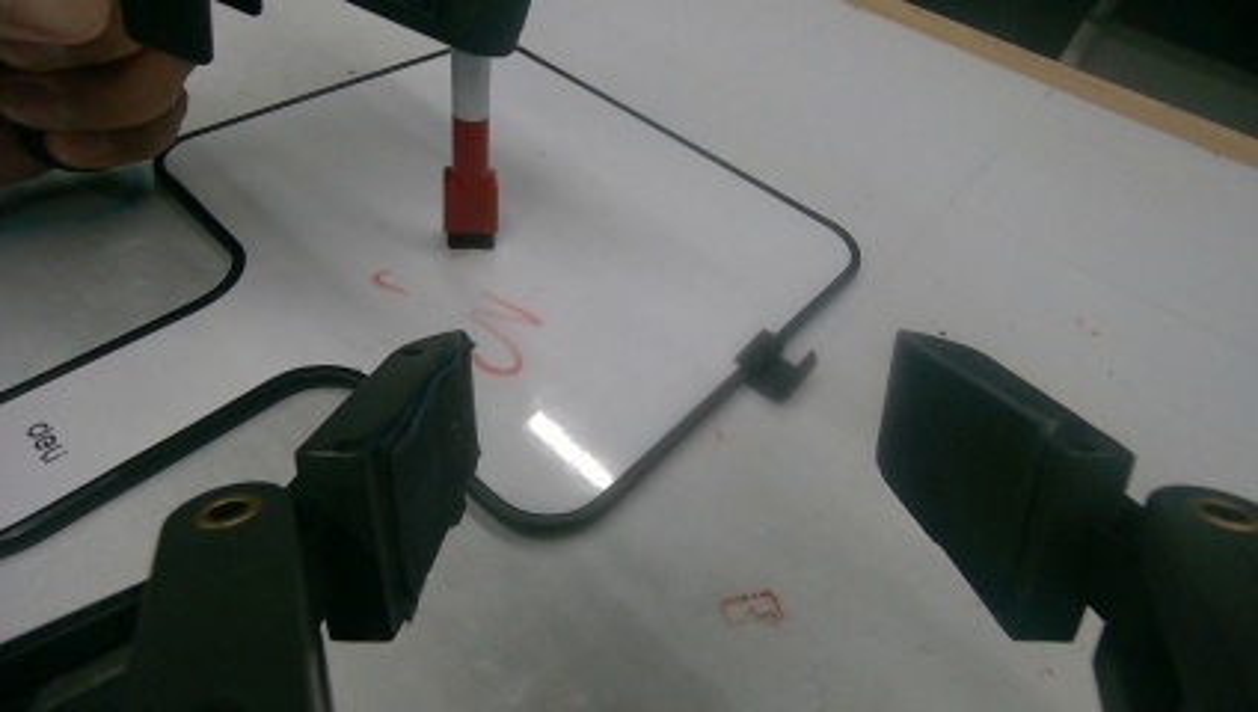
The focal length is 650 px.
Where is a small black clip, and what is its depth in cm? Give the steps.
Pixel: (775, 378)
Opposite edges: (749, 345), (799, 383)
Size in pixels = √((799 − 749)² + (383 − 345)²) = 63 px
Actual size ≈ 1.8 cm
Depth = focal length × actual size ÷ size in pixels = 650 × 1.8 ÷ 63 = 18.6 cm
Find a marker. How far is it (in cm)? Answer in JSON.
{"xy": [470, 173], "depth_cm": 18.7}
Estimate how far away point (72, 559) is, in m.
0.136
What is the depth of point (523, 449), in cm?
16.2
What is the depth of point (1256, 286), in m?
0.248
